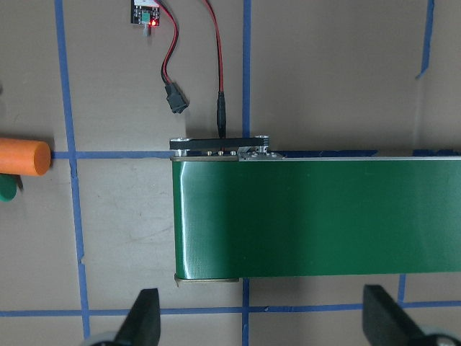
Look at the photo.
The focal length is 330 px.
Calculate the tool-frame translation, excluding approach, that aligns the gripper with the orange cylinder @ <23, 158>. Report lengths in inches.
Shift 10.8in to the left and 1.9in up.

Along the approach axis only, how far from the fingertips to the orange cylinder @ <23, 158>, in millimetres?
I'd say 260mm.

